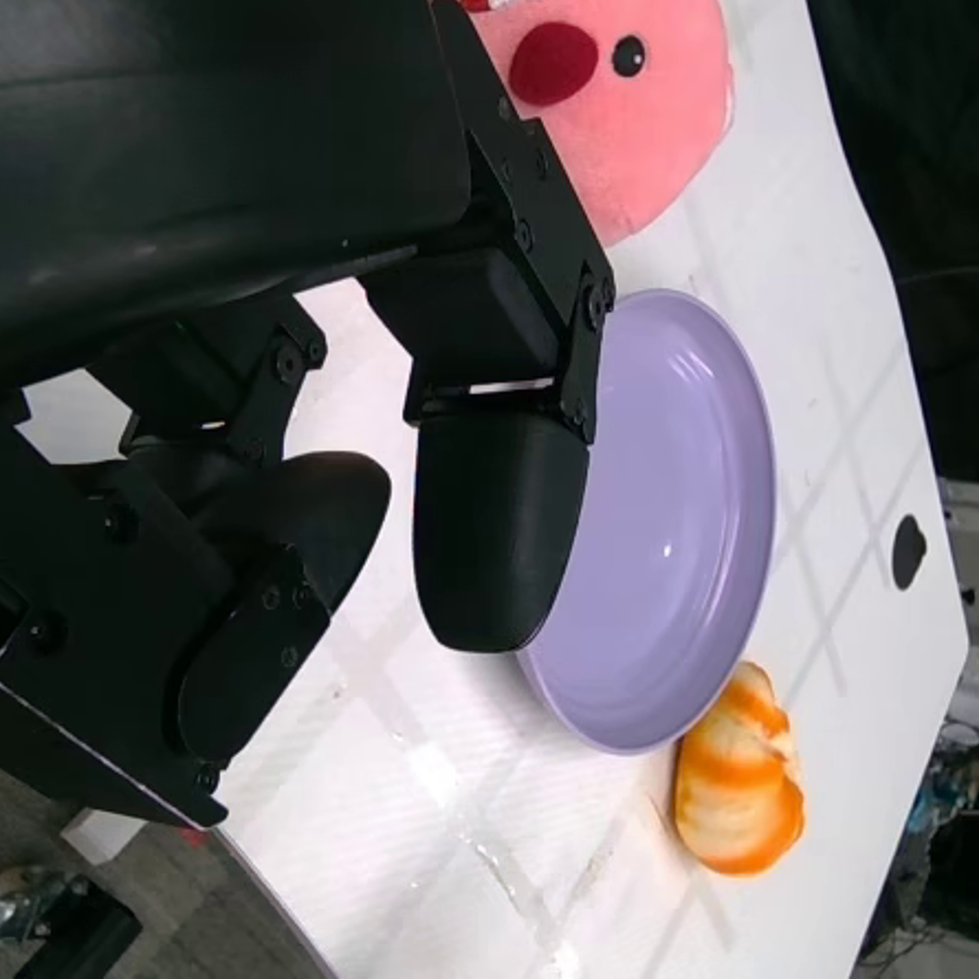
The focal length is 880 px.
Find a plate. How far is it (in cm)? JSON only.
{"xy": [672, 520], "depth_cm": 42.6}
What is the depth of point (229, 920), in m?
1.014
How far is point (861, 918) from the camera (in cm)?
65.1
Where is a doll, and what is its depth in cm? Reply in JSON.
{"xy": [595, 56], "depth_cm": 21.8}
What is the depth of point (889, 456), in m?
0.638
